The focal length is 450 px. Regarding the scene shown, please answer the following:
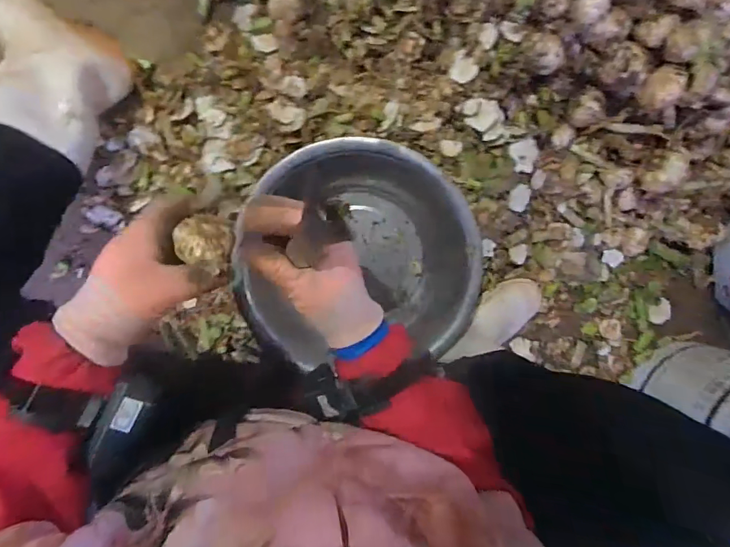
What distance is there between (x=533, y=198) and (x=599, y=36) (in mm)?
216

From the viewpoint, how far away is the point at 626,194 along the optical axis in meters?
0.656

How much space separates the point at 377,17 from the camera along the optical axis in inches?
25.00

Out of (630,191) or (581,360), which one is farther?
(581,360)

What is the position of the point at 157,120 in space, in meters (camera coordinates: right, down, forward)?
(-0.290, -0.215, 0.624)

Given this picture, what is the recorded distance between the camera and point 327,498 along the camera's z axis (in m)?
0.253

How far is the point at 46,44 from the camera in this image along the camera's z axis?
54.4cm

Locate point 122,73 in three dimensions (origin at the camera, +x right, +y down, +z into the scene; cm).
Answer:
(-32.9, -27.3, 60.6)

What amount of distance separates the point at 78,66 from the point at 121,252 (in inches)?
13.78

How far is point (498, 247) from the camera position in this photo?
2.210 feet

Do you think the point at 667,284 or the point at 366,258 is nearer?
the point at 366,258

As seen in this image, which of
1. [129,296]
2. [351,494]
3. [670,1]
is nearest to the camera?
[351,494]

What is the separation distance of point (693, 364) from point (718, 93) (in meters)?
0.419

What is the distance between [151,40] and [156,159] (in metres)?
0.182

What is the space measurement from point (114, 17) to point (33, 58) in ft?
0.480

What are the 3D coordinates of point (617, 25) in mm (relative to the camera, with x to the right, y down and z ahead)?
(297, -291, 523)

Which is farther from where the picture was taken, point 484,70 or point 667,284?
point 667,284

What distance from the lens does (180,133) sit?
62.4 centimetres

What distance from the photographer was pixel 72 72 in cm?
53.9

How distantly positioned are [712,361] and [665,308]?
0.108m

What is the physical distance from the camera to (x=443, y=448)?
382 mm

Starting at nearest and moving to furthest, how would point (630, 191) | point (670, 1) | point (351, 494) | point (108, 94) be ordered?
point (351, 494)
point (670, 1)
point (108, 94)
point (630, 191)

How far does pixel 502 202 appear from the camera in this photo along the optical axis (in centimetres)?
63.0
